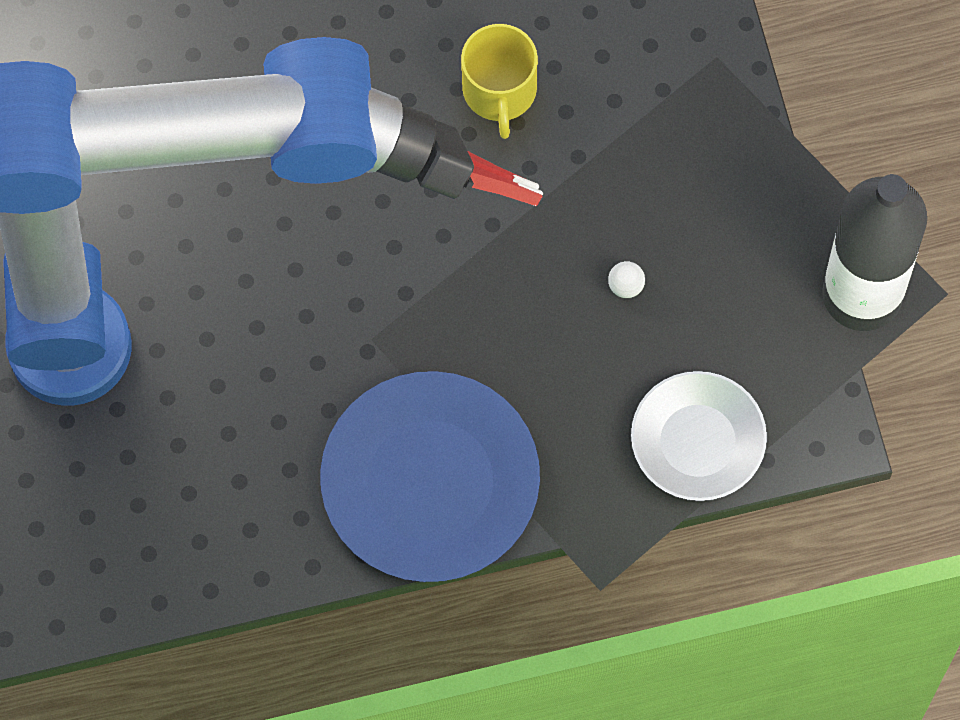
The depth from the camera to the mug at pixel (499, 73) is 3.83 meters.
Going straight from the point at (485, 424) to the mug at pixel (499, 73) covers 0.41 meters.
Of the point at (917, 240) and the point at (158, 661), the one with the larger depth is the point at (158, 661).
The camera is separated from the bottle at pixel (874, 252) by 3.51 meters.
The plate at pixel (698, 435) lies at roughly 3.69 meters from the camera.
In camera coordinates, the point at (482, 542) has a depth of 3.65 meters.
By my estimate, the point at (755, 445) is 3.68 meters from the camera.
